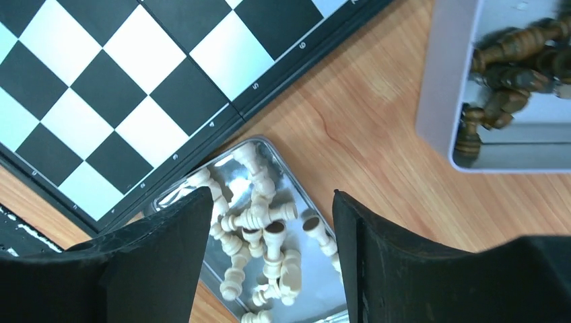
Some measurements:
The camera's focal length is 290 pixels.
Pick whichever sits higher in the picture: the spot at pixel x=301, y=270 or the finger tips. The finger tips.
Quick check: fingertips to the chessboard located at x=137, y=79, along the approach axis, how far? About 6.6 cm.
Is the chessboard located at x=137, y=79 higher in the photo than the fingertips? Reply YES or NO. YES.
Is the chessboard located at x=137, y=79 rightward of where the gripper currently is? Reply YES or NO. NO.
